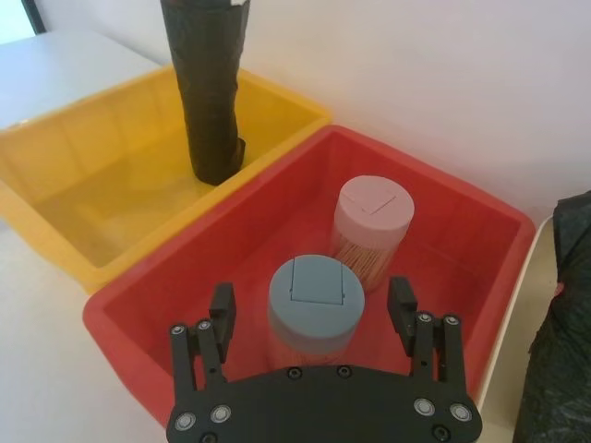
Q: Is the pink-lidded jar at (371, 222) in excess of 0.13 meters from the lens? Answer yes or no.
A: Yes
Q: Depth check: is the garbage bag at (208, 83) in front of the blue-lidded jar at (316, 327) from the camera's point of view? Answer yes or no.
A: No
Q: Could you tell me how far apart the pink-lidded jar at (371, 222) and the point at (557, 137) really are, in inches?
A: It comes to 5.9 inches.
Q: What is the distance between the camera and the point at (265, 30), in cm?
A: 37.3 centimeters from the camera.
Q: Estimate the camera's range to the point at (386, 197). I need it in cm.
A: 23.1 centimeters, roughly.
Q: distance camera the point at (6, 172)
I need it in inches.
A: 11.0 inches, roughly.
